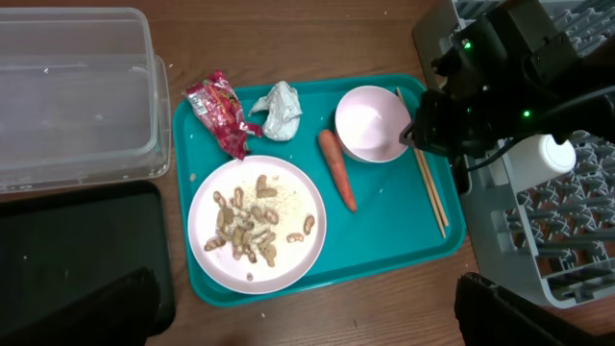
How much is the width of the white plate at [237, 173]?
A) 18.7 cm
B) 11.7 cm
A
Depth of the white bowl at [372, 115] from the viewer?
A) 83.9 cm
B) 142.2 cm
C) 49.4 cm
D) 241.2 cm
C
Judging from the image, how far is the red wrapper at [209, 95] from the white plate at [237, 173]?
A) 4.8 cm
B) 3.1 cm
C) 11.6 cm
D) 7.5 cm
C
